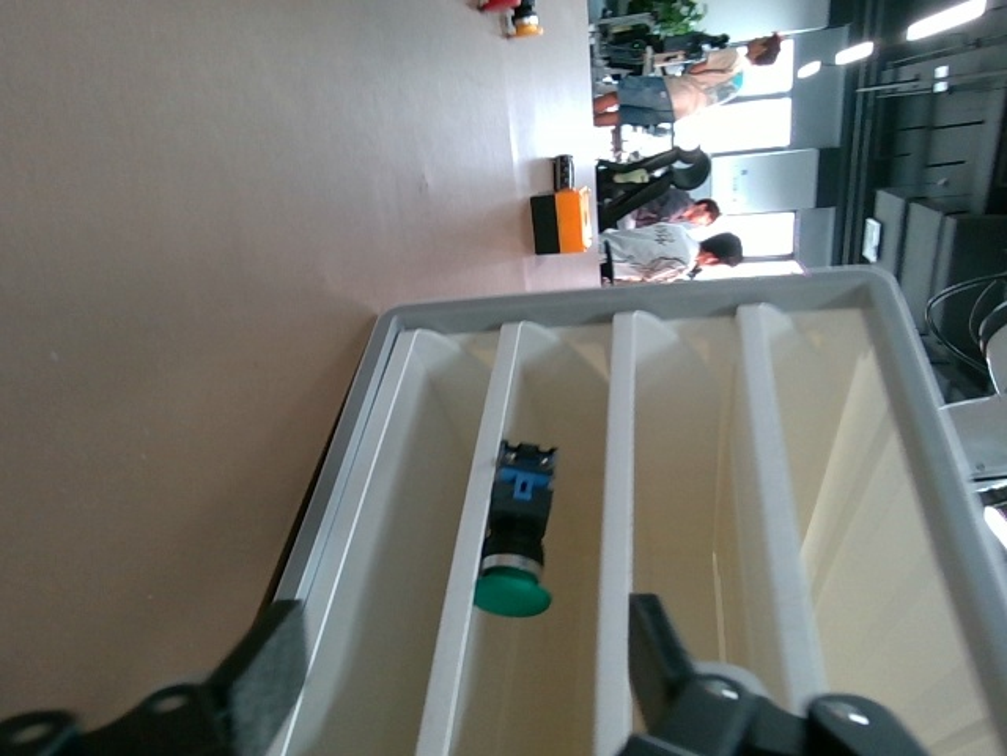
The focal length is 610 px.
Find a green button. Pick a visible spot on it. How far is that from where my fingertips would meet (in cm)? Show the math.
Where the fingertips would meet: pixel (470, 615), depth ≈ 16.4 cm
Green button: pixel (509, 591), depth ≈ 26.4 cm
Ahead = object depth - fingertip depth = 26.4 - 16.4 = 10.0 cm
Right of the fingertips ≈ 1.1 cm
Down from the fingertips ≈ 2.7 cm
Distance = sqrt(ahead^2 + right^2 + down^2) = sqrt(10.0^2 + 1.1^2 + 2.7^2) = 10.4 cm
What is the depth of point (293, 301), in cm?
29.4
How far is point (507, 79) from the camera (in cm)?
68.5
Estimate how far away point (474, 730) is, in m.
0.256
